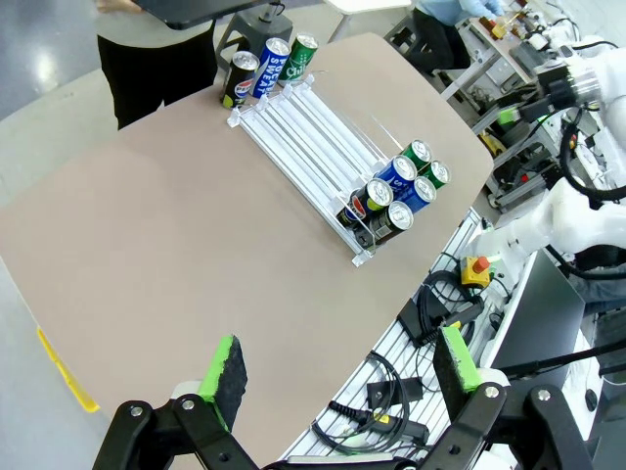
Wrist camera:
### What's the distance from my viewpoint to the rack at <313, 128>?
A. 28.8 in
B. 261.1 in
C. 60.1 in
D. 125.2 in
A

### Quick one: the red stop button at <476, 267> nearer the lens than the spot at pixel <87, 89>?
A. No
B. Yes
B

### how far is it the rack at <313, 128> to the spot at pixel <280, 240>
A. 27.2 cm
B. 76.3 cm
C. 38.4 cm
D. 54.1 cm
A

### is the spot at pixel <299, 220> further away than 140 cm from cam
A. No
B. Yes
A

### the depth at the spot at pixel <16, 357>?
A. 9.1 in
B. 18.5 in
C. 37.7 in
C

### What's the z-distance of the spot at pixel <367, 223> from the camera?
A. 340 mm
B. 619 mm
B

